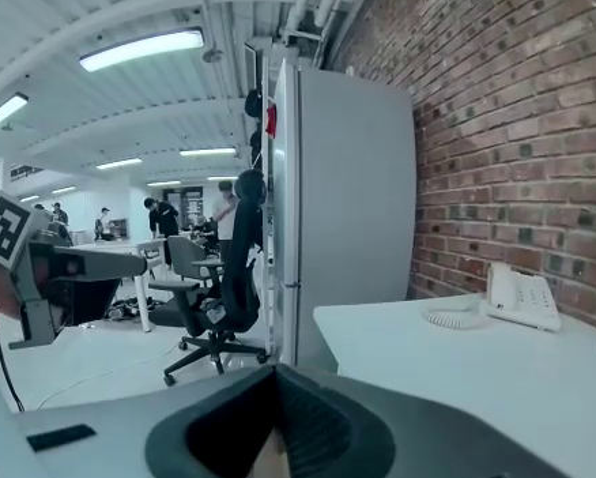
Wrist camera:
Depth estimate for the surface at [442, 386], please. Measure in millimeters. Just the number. 169
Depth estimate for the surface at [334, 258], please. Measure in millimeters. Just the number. 737
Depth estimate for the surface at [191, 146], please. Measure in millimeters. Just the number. 3498
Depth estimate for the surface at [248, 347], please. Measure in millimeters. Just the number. 1164
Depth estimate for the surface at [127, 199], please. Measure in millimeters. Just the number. 3308
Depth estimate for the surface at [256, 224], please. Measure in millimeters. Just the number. 1066
